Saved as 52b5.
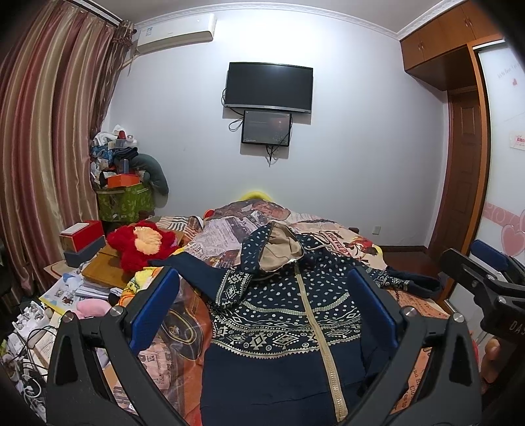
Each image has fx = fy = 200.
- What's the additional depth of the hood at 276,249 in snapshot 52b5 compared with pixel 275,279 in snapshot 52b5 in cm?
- By about 10.4 cm.
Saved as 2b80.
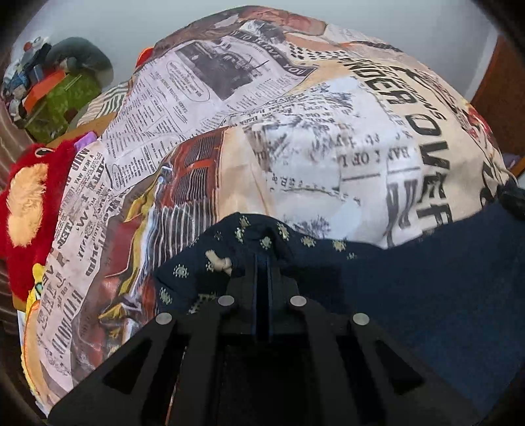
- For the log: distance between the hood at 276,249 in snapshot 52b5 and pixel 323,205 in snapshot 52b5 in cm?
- I get 130.3 cm.
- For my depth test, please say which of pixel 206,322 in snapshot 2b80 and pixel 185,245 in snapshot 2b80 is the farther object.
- Pixel 185,245 in snapshot 2b80 is the more distant one.
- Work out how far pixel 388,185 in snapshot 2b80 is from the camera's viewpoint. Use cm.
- The camera is 13.0 cm from pixel 388,185 in snapshot 2b80.
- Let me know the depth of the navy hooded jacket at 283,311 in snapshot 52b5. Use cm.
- Approximately 42.4 cm.
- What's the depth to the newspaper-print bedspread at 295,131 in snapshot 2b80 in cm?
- Around 14.1 cm.
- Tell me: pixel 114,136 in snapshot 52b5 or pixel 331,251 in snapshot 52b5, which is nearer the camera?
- That's pixel 331,251 in snapshot 52b5.
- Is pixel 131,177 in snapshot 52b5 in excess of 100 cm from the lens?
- Yes
